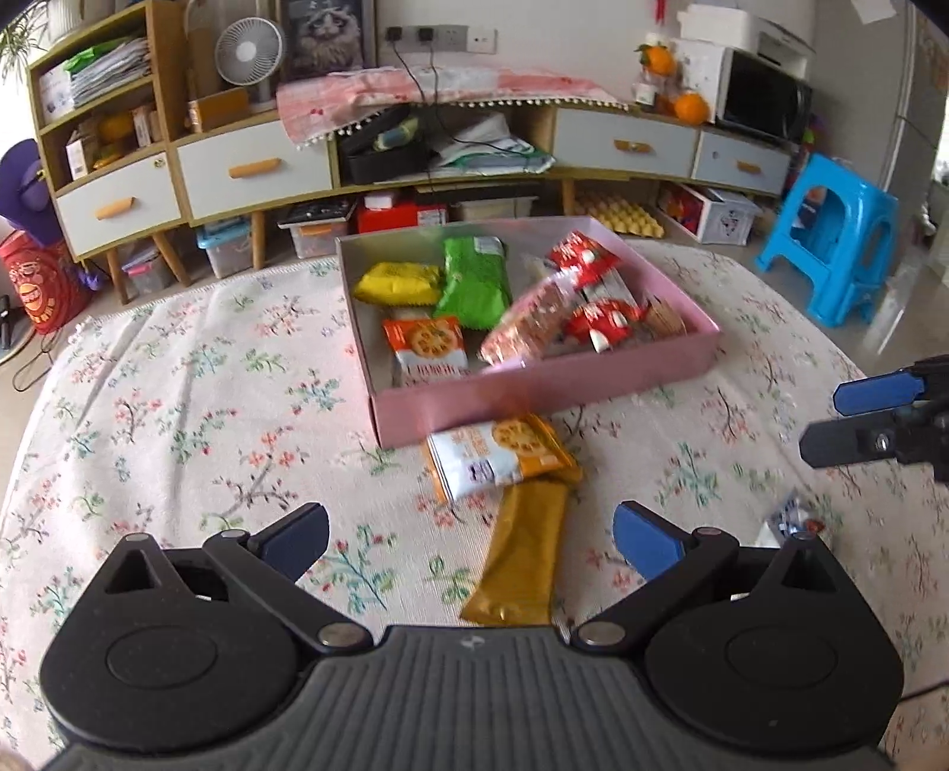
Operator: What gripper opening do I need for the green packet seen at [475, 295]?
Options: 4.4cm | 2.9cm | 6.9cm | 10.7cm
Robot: 4.4cm
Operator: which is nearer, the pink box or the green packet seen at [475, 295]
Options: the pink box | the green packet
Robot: the pink box
